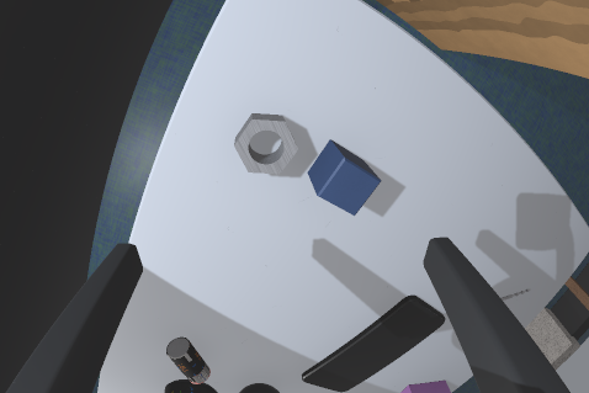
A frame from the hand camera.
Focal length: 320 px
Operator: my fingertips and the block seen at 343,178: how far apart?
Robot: I'd put it at 79 mm.
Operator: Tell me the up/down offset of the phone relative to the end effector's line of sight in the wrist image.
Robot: Estimate: 206 mm down.
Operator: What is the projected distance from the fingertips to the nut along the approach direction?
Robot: 95 mm along the approach axis.
